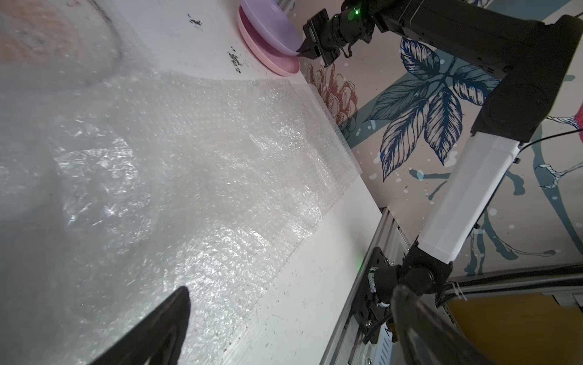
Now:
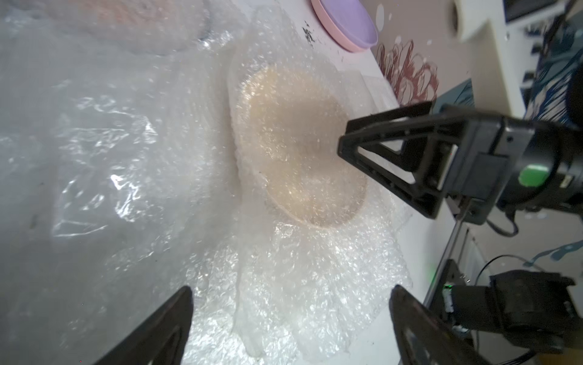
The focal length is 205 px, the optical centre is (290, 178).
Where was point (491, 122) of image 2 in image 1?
moved
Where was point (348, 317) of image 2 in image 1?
[277, 313]
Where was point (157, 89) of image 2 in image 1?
[61, 124]
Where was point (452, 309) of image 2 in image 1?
[375, 290]
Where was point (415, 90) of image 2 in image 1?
[340, 104]
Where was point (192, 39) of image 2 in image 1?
[102, 72]
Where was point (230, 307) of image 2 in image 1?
hidden
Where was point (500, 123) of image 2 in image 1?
moved
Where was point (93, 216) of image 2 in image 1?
out of view
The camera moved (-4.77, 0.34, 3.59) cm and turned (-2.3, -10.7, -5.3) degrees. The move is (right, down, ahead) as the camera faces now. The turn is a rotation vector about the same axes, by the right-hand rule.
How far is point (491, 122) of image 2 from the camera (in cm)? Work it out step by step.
Match in image 1: it moved, so can't triangulate
Depth by eye ≈ 11.3 cm
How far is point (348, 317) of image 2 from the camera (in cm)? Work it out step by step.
Match in image 1: (277, 313)
Lens distortion: small, but non-square pixels can throw off triangulation
Depth by eye ≈ 23.3 cm
